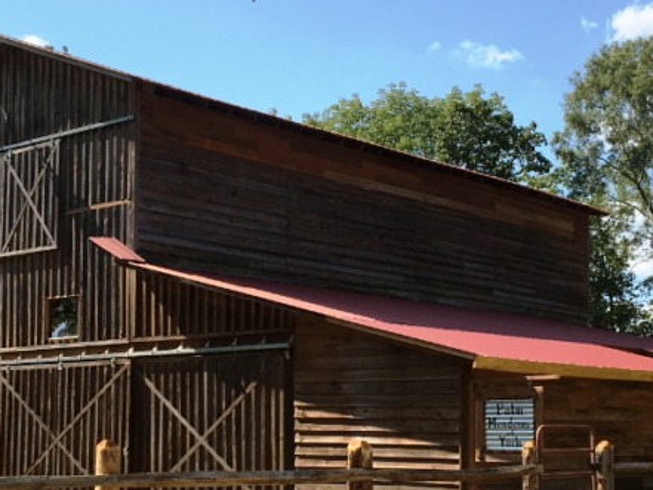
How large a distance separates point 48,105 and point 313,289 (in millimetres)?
6124

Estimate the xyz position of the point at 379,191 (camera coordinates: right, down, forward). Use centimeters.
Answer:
(108, -109, 2231)

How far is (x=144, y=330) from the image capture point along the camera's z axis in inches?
717

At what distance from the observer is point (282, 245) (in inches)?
794

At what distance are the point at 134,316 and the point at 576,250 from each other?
1326 cm

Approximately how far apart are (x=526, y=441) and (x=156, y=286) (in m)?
7.21

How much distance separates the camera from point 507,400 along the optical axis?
14398 millimetres

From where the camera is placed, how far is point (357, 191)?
21.8 m

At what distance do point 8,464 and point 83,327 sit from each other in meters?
3.15

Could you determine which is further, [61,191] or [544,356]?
[61,191]

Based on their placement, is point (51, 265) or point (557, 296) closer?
point (51, 265)

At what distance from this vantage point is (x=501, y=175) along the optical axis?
41.3m

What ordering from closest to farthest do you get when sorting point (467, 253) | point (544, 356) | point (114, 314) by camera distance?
point (544, 356) → point (114, 314) → point (467, 253)

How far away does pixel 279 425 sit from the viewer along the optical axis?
53.8 ft

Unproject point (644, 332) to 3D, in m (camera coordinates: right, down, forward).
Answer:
(12.16, 3.35, 42.27)

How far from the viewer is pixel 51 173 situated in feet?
66.0

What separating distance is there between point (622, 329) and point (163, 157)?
2678 centimetres

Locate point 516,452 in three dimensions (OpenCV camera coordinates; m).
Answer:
(2.47, 2.71, 14.35)

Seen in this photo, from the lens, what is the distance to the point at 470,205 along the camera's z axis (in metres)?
24.5

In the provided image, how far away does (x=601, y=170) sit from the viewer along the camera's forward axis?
45016 millimetres

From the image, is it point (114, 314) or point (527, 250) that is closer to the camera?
point (114, 314)

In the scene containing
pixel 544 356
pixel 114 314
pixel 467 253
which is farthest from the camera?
pixel 467 253

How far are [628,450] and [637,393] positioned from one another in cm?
96
